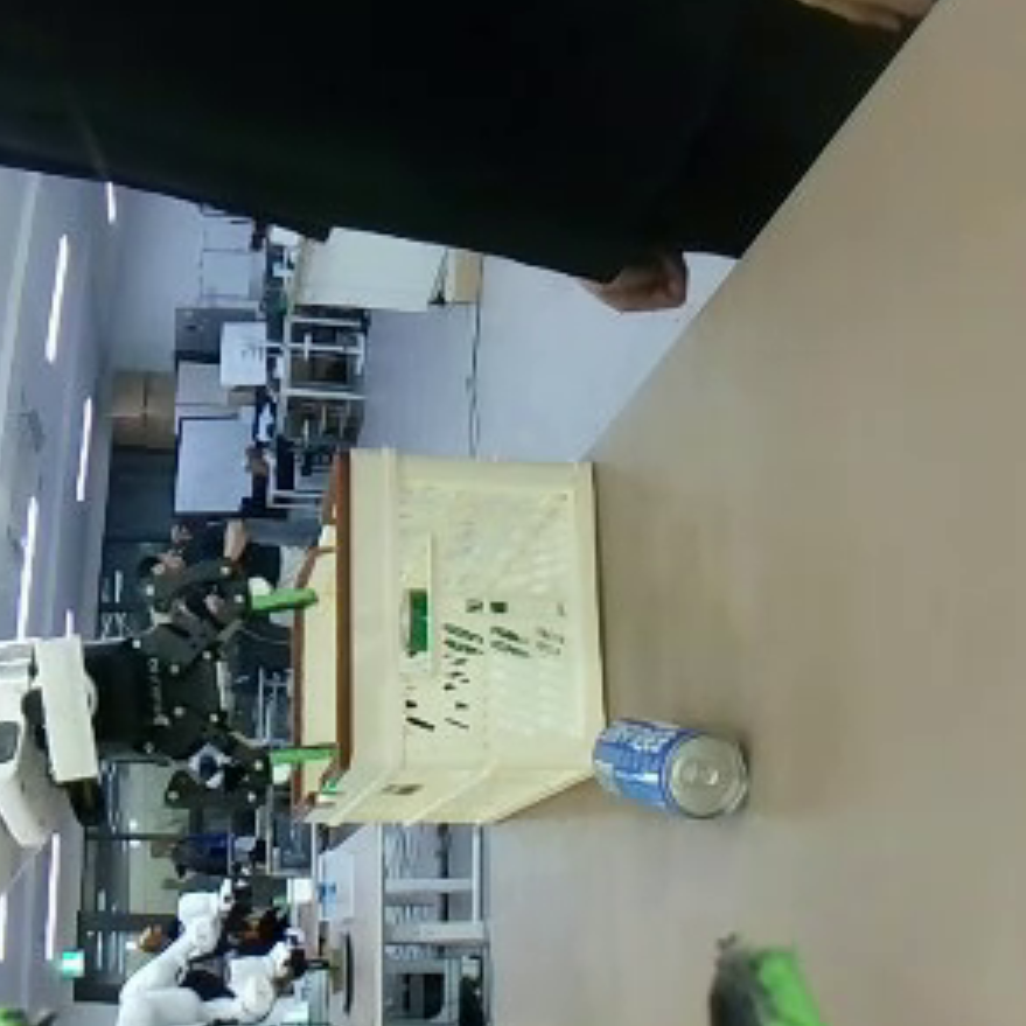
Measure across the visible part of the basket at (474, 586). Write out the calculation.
Real size ≈ 17.7 cm
Opposite edges: (346, 636), (601, 654)
Size in pixels = √((601 − 346)² + (654 − 636)²) = 256 px
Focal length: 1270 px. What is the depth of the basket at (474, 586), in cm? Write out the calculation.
Depth = focal length × real size ÷ size in pixels = 1270 × 17.7 ÷ 256 = 87.8 cm
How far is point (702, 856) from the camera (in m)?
0.726
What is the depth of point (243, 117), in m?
0.611
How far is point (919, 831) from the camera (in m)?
0.483
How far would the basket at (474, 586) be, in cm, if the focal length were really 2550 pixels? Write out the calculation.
Depth = focal length × real size ÷ size in pixels = 2550 × 17.7 ÷ 256 = 176.3 cm
